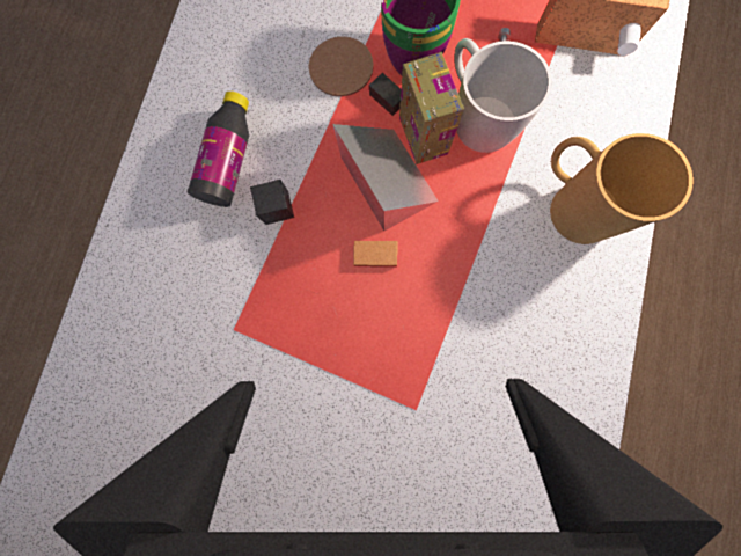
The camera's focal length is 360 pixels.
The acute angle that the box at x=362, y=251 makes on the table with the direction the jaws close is 2 deg.
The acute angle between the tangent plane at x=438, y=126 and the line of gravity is 0 deg.
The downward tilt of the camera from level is 81 deg.
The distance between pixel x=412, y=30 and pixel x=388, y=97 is 8 cm.
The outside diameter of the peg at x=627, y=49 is 2 cm.
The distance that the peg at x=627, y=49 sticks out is 3 cm.
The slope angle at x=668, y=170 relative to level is 89 deg.
